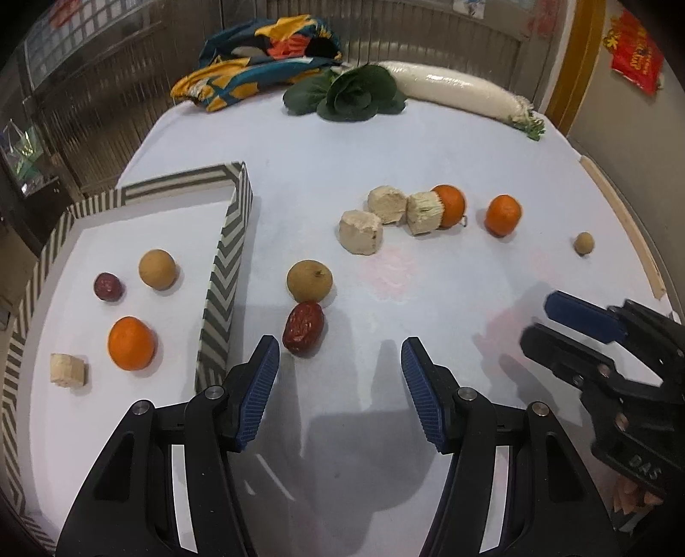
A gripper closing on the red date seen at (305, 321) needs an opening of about 0.018 m.
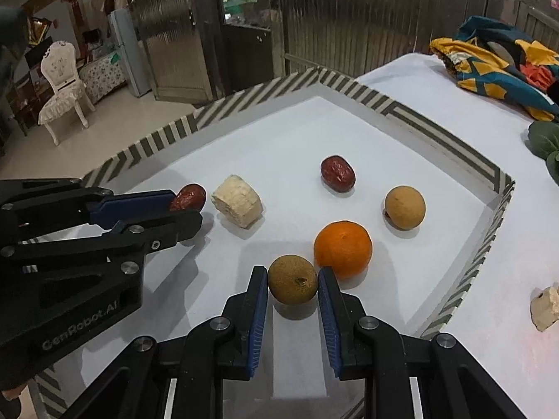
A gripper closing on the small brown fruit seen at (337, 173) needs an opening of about 0.027 m.
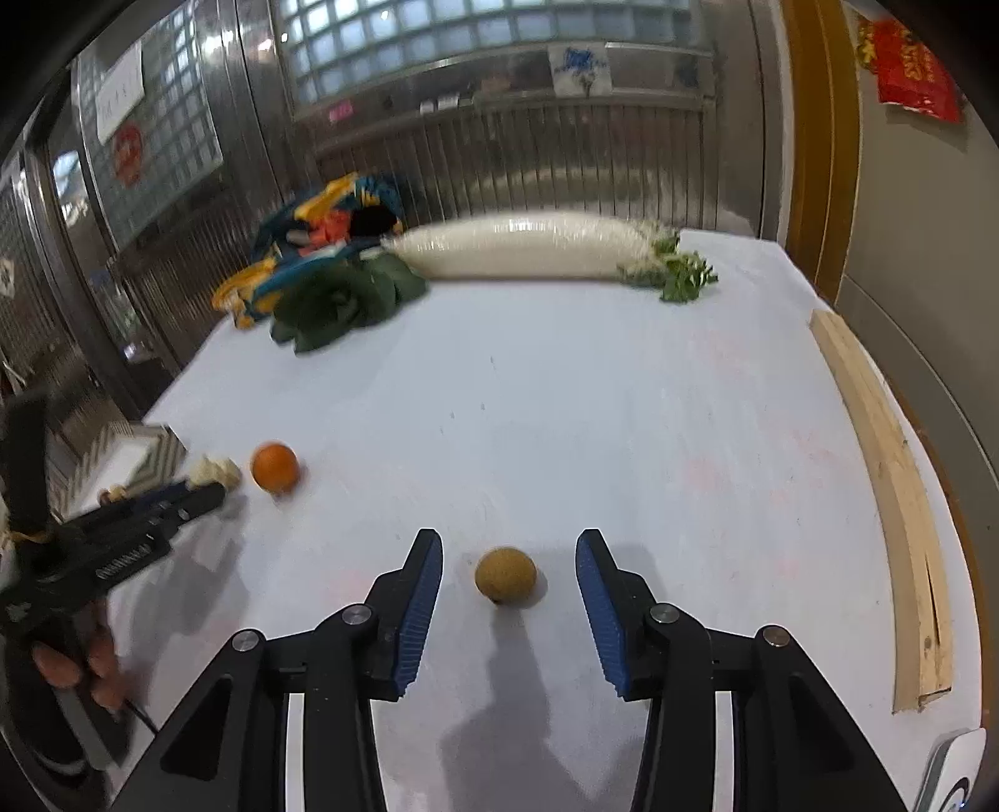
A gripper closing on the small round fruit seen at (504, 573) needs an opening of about 0.026 m.
